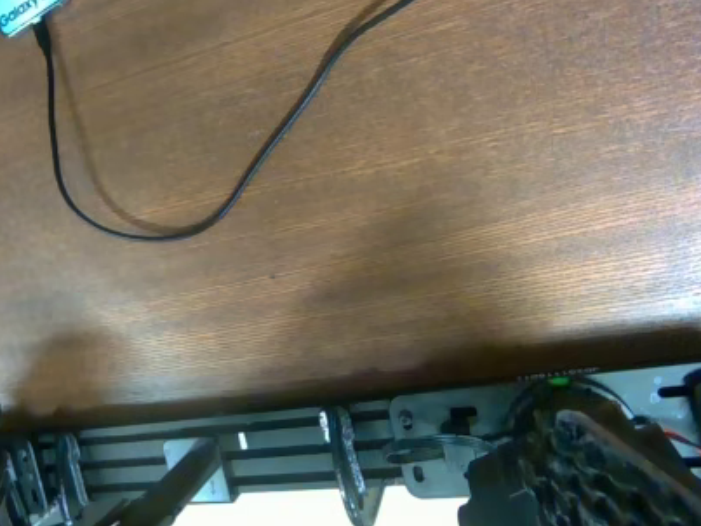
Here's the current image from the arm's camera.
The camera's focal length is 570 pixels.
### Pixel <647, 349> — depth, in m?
0.357 metres.

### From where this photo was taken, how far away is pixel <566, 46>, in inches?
13.3 inches.

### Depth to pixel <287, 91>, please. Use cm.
37.2 centimetres.

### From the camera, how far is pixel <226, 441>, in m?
0.406 metres.

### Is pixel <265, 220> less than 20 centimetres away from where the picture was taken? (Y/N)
N.

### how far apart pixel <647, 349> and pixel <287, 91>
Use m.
0.270 metres.

